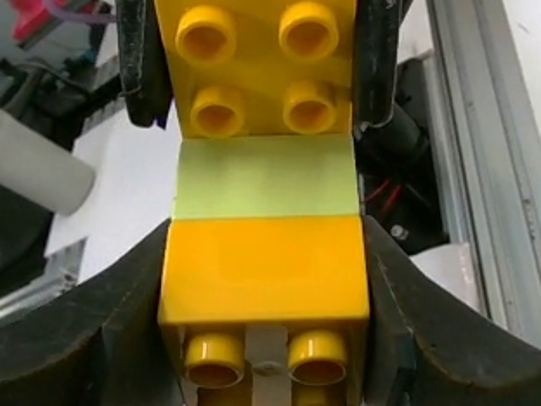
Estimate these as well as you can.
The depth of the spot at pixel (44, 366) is 6.9 centimetres.
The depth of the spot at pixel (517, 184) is 50.5 centimetres.
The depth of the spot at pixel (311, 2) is 10.2 centimetres.
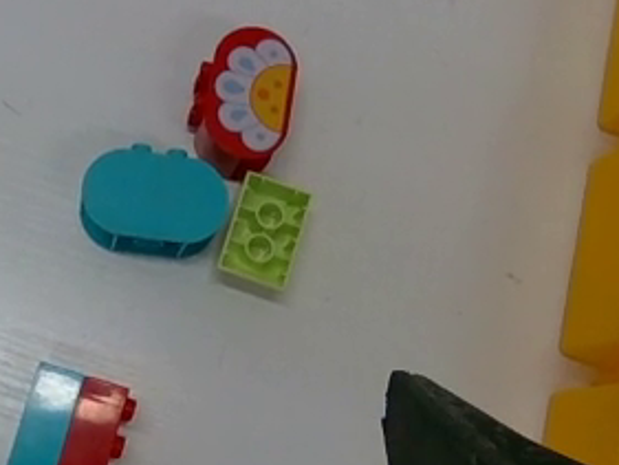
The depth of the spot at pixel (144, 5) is 42.0 centimetres.
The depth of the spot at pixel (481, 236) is 43.8 centimetres.
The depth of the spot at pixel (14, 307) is 36.7 centimetres.
